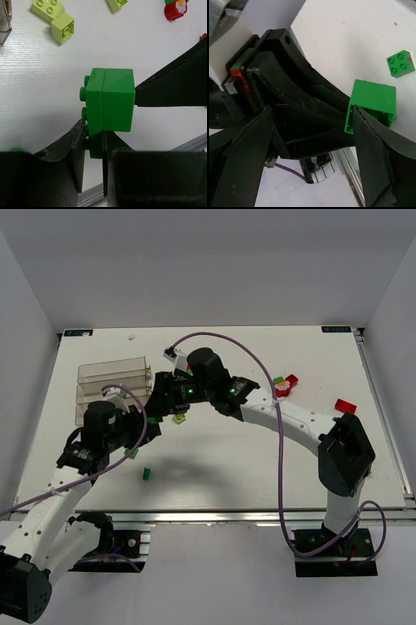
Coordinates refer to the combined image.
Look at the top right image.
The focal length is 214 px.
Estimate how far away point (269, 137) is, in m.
0.141
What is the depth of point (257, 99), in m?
0.152
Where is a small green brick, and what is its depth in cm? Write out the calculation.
Position in the image: (401, 63)
Edge pixels: (389, 67), (412, 59)
Apparent size = sqrt((412 - 389)^2 + (67 - 59)^2) = 24 px
Physical size: about 3.6 cm
Depth = focal length * physical size / apparent size = 214 * 3.6 / 24 = 32.1 cm
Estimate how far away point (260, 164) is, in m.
0.122
